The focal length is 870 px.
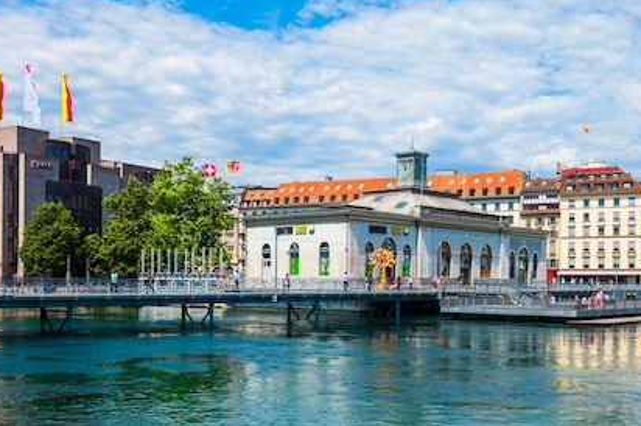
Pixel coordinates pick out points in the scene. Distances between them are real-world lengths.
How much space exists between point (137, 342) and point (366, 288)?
28.6 metres

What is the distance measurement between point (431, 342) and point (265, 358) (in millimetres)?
13602

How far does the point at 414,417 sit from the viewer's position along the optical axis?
29.3 m

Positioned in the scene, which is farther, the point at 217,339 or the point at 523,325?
the point at 523,325

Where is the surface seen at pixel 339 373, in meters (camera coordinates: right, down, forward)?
(0.92, 7.59, 40.77)

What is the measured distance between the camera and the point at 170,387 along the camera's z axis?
36.2 metres

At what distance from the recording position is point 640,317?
77.9 meters

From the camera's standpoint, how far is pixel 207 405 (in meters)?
32.3

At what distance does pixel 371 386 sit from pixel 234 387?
5744 millimetres

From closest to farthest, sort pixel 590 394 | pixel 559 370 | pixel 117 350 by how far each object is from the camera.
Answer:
pixel 590 394 → pixel 559 370 → pixel 117 350

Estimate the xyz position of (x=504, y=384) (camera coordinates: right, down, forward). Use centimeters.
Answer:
(794, 741, 3694)

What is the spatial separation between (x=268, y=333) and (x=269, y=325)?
27.6ft

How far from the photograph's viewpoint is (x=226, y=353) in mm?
49852

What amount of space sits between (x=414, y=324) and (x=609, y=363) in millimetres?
29295

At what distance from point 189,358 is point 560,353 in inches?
828

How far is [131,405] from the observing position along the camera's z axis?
32006mm

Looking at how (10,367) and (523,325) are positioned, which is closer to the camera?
(10,367)

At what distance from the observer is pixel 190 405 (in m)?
32.2

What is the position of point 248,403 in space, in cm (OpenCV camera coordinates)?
(-269, 713, 3252)

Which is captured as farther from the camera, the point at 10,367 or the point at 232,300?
the point at 232,300

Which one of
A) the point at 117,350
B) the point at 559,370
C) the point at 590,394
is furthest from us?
the point at 117,350

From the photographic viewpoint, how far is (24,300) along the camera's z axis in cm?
5494

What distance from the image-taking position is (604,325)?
70.5m
